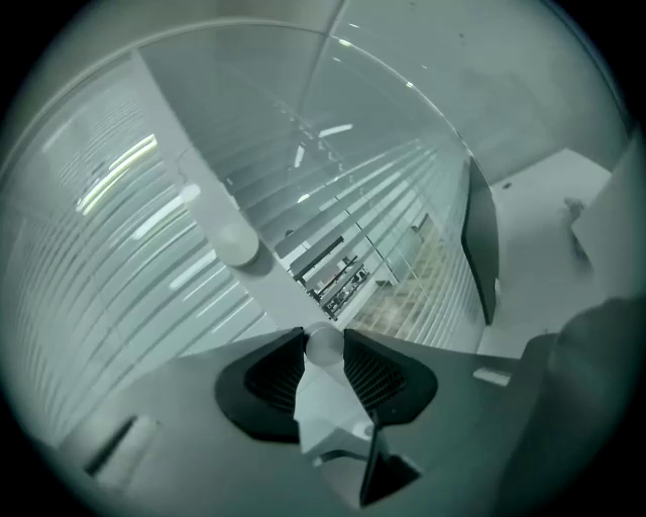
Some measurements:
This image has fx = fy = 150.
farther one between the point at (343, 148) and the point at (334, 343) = the point at (343, 148)
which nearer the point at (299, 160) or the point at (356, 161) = the point at (299, 160)
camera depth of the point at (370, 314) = 154 mm
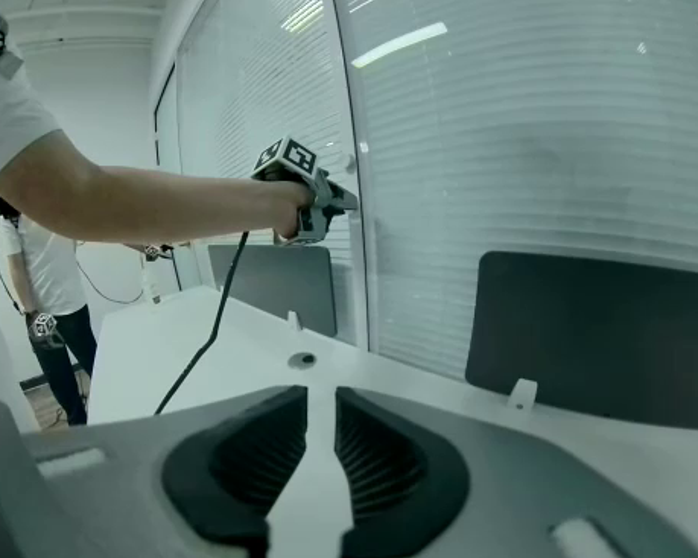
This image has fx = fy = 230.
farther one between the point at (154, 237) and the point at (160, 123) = the point at (160, 123)
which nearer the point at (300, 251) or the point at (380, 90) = the point at (380, 90)
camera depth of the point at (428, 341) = 444 mm
